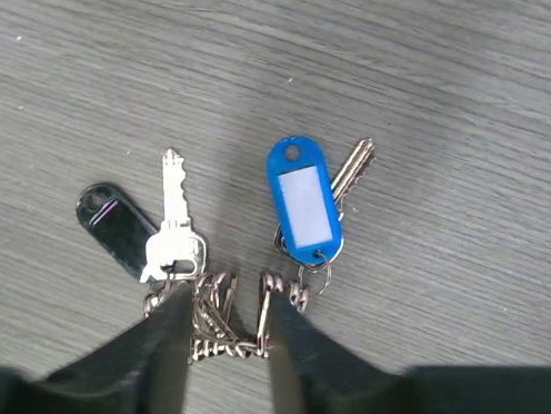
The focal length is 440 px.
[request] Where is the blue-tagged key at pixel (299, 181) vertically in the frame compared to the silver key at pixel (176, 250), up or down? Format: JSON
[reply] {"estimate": "up"}
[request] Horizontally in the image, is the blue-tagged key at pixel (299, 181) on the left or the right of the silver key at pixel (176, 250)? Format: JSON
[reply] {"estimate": "right"}
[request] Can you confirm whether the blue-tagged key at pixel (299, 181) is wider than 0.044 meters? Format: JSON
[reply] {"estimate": false}
